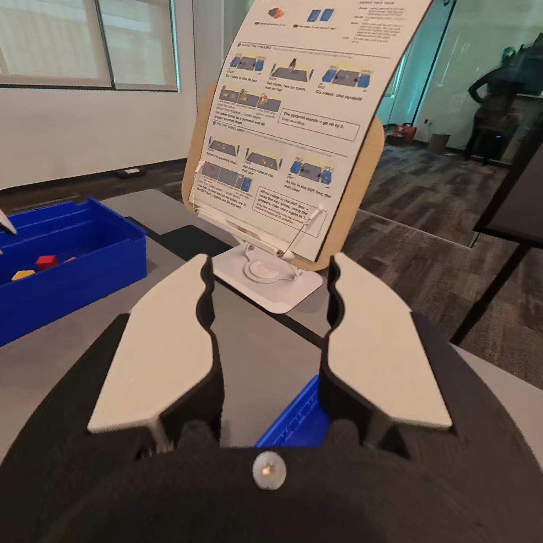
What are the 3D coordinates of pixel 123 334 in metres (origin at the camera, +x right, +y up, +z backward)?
(-0.043, -0.018, -0.084)

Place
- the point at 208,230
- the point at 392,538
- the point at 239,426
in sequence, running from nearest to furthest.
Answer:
the point at 392,538 → the point at 239,426 → the point at 208,230

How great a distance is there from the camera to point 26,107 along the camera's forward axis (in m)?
2.251

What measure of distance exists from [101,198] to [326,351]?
292.5cm

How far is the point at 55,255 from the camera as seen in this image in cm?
59.9

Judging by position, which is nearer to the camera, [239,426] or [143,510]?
[143,510]

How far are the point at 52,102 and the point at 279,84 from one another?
2855mm

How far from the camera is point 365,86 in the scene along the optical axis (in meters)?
0.373

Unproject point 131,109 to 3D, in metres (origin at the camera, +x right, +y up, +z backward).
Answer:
(-1.386, 1.606, -2.846)

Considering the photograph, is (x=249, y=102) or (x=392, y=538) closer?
(x=392, y=538)

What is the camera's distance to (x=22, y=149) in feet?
7.649

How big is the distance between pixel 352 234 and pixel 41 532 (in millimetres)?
2509

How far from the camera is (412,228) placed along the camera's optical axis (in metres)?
2.654

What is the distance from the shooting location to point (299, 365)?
444mm

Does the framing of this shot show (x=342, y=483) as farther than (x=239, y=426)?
No

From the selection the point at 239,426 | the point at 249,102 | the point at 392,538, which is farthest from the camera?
the point at 249,102

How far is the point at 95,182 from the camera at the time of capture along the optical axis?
9.072 ft

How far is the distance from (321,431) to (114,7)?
3527 mm

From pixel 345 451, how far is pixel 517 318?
2.258 meters

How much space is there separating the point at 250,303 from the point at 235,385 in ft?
0.573

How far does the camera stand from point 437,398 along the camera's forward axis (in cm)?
6.6

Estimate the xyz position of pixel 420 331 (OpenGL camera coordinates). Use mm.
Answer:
(44, -18, -84)

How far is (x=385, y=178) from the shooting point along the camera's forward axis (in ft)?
12.876
